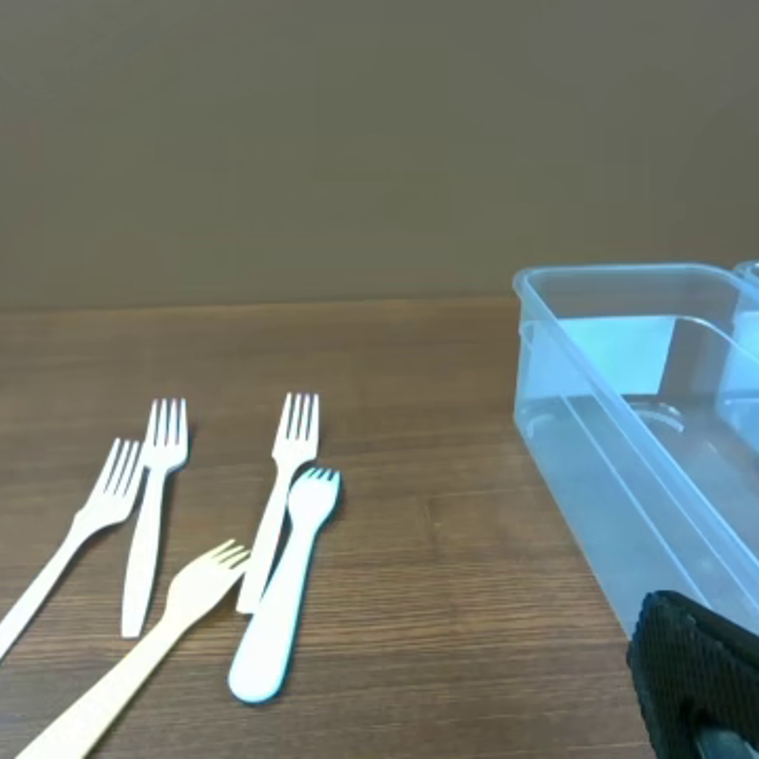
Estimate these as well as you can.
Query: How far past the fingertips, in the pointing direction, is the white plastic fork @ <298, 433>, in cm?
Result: approx. 31.0cm
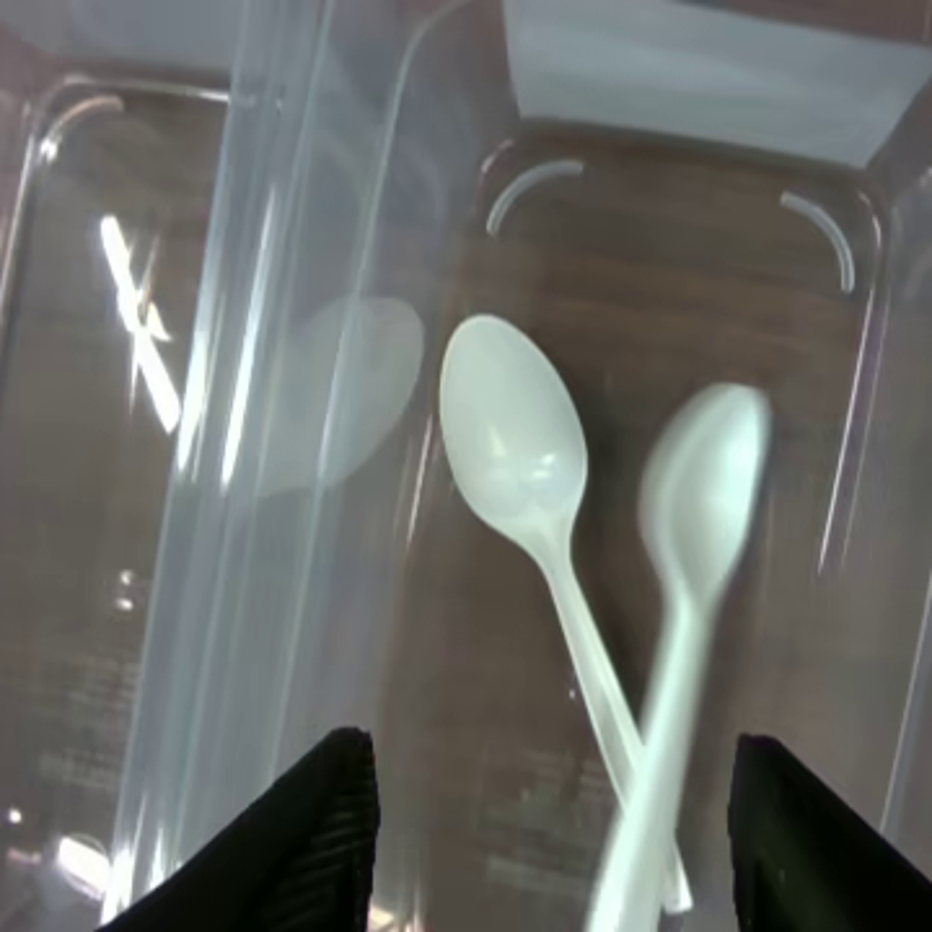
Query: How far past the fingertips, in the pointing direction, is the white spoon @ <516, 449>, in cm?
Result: approx. 13.7cm
